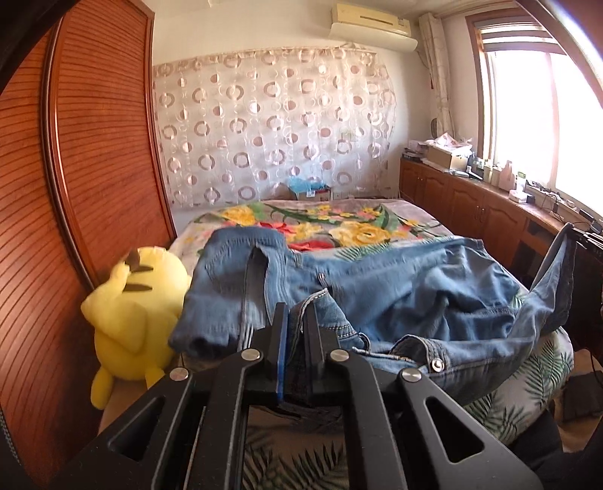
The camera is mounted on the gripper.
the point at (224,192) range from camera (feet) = 6.5
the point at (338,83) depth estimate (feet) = 5.3
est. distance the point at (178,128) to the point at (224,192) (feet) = 2.4
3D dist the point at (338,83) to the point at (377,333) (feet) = 6.9
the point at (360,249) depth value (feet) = 1.6
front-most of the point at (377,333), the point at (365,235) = point at (377,333)
